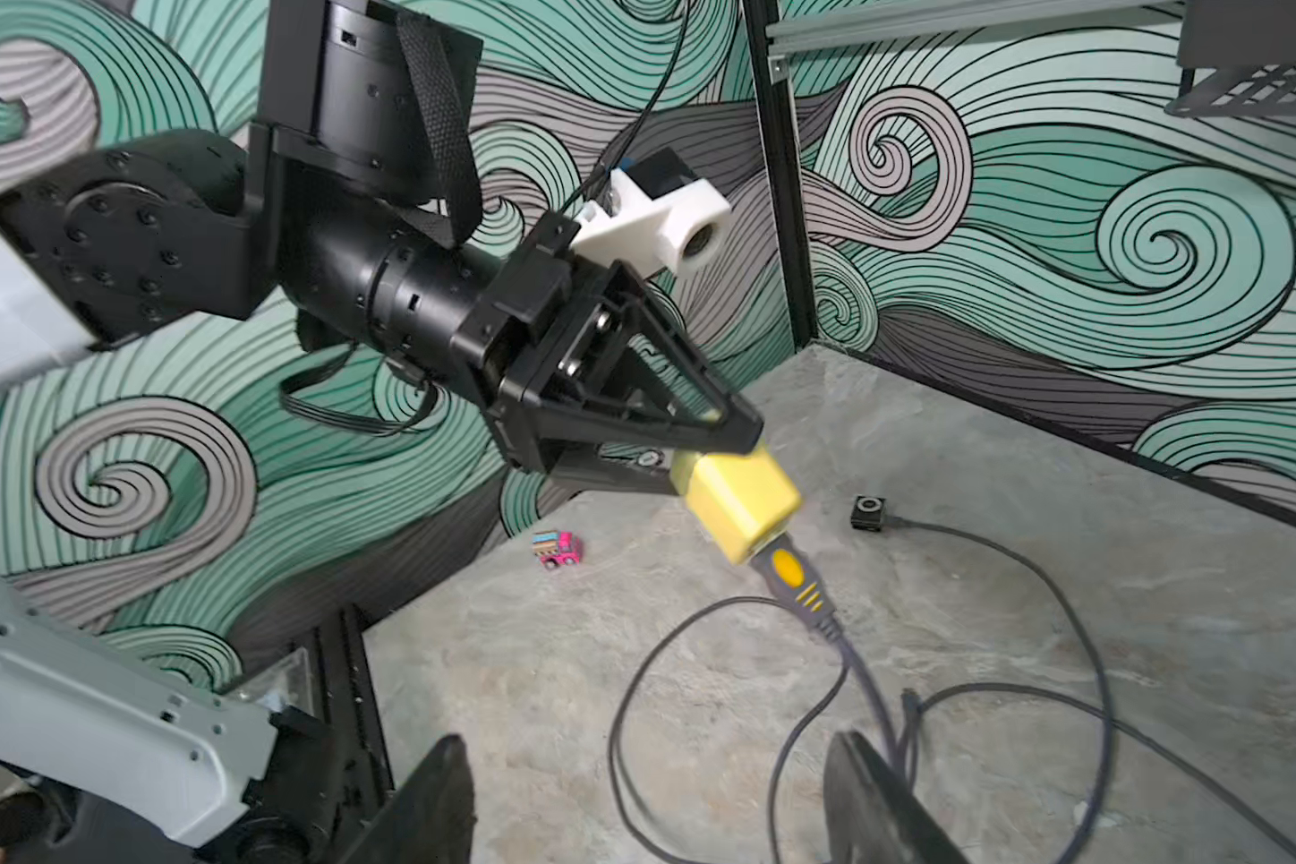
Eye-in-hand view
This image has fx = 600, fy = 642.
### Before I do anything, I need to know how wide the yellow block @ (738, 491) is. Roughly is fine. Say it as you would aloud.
Thirty-four millimetres

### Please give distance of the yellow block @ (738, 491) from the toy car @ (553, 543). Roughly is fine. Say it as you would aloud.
Five hundred six millimetres

